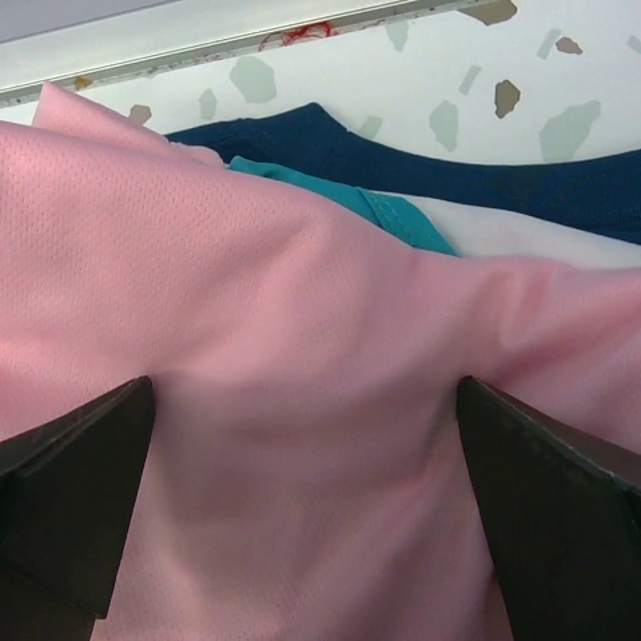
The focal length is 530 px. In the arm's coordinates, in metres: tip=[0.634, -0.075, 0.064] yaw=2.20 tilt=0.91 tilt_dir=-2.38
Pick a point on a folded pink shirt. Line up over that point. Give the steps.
Folded pink shirt: at (204, 267)
Spot straight below the gripper: (303, 391)
Gap right in the picture ~ -0.021 m
Gap up in the picture ~ 0.032 m
Picture right, in the arm's axes = (cos(yaw), sin(yaw)) = (cos(2.20), sin(2.20)) = (-0.589, 0.808)
Picture up, in the arm's axes = (-sin(yaw), cos(yaw)) = (-0.808, -0.589)
Move = gap right * picture right + gap up * picture up = -0.021 * (-0.589, 0.808) + 0.032 * (-0.808, -0.589) = (-0.013, -0.036) m
Goal = tip + move = (0.634, -0.075) + (-0.013, -0.036) = (0.621, -0.111) m
Length of the move = sqrt((-0.013)**2 + (-0.036)**2) = 0.038 m
Lined up already (within 0.02 m)? 0.038 >= 0.02, so no
